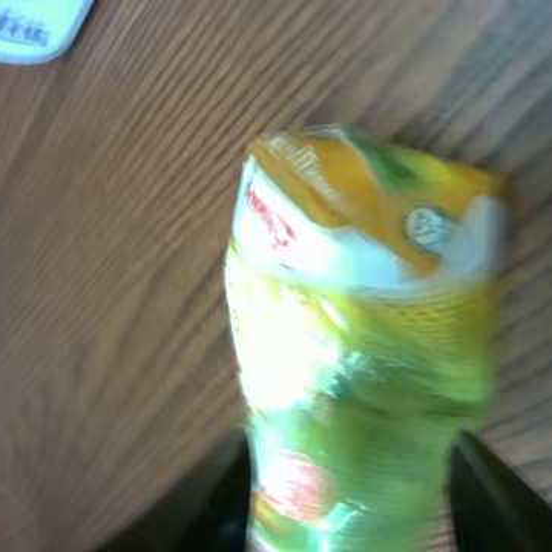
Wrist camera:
Distance from the fingertips to the white barcode scanner seen at (9, 31): 192mm.
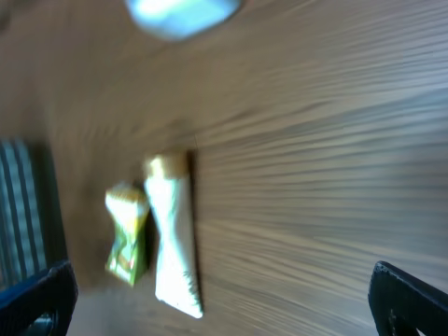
Distance from the fingertips to the white tube seen at (166, 167): 246mm.
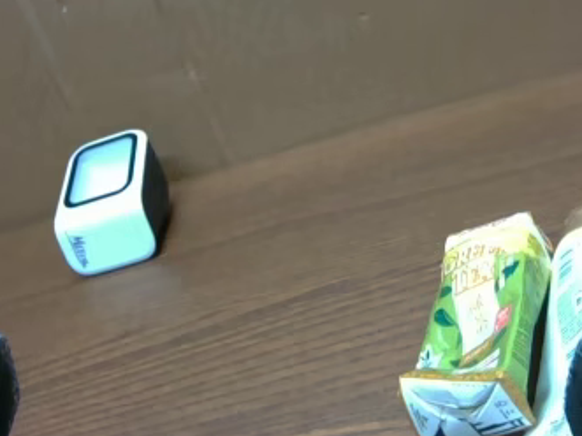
Distance from the fingertips to the white barcode scanner seen at (111, 211): 444mm.
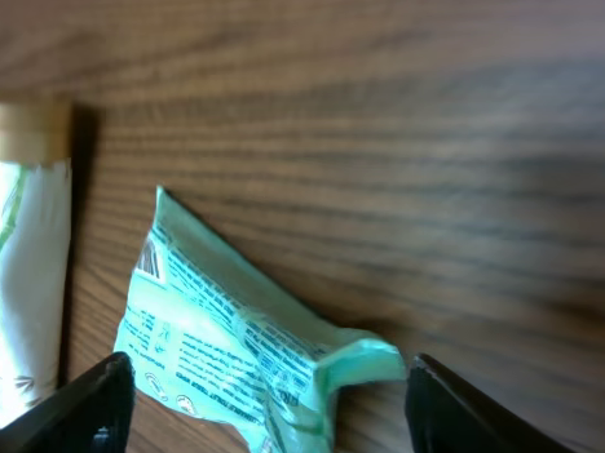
Distance from the fingertips to the light blue packet seen at (243, 362): 46mm.
